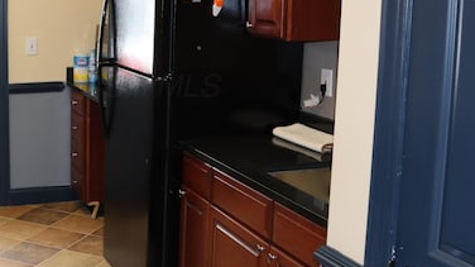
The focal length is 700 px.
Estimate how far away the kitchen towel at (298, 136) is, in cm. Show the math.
Opposite edges: (273, 128), (331, 148)
Real size ~ 27.2 cm
Size in the image = sqrt((331 - 273)**2 + (148 - 128)**2) = 61 px
Depth = focal length * real size / size in the image = 700 * 27.2 / 61 = 312.1 cm
